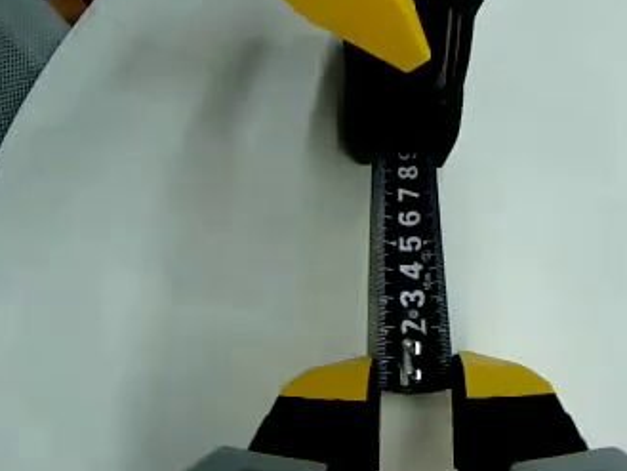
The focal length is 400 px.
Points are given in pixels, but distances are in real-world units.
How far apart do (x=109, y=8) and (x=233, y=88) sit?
0.18 metres

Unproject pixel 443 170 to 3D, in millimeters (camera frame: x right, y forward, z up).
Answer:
(52, 157, 26)

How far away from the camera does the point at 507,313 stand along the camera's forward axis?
0.13 meters

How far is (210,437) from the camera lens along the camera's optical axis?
0.13 metres

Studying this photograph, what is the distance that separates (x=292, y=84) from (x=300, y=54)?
0.02m

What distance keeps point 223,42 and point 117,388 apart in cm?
18.7

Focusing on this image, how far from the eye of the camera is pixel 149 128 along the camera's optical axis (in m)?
0.20

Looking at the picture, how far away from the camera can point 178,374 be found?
145mm

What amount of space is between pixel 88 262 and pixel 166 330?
0.06 m

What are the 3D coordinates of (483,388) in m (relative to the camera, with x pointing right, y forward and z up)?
(0.037, 0.085, -0.037)

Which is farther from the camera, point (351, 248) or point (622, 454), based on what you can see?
point (351, 248)

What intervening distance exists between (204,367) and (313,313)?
47 millimetres

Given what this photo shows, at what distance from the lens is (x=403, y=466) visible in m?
0.12

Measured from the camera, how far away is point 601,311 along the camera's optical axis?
0.397 ft

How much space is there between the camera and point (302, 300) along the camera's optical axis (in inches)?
5.81

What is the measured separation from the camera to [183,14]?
236 mm

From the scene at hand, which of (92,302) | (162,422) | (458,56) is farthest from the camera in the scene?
(92,302)

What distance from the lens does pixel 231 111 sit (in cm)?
19.0

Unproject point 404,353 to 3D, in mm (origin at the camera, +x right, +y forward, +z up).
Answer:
(26, 119, -37)

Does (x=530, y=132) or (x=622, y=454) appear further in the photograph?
(x=530, y=132)

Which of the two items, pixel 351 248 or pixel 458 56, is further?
pixel 351 248

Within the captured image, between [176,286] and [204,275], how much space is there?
0.01 meters

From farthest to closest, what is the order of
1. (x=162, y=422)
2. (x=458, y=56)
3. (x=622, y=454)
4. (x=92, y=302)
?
(x=92, y=302) → (x=162, y=422) → (x=458, y=56) → (x=622, y=454)
